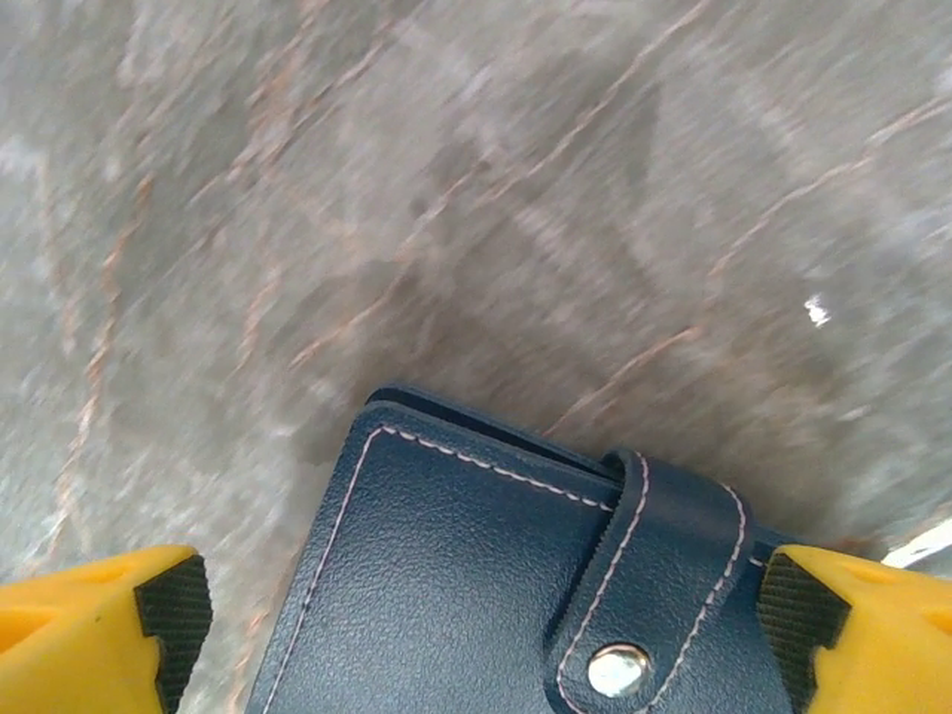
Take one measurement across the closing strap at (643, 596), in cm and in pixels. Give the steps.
Actual size ≈ 2.2 cm
Edge pixels: (581, 578), (716, 618)
Size in the image = √((716 - 581)² + (618 - 578)²) = 141 px
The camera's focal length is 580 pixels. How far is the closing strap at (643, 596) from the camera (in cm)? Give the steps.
Depth = focal length · actual size / size in the image = 580 · 2.2 / 141 = 9.0 cm
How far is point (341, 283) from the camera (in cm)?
9.7
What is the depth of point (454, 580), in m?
0.094
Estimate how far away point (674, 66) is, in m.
0.081
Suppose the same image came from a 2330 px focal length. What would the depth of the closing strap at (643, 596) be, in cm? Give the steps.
Depth = focal length · actual size / size in the image = 2330 · 2.2 / 141 = 36.4 cm
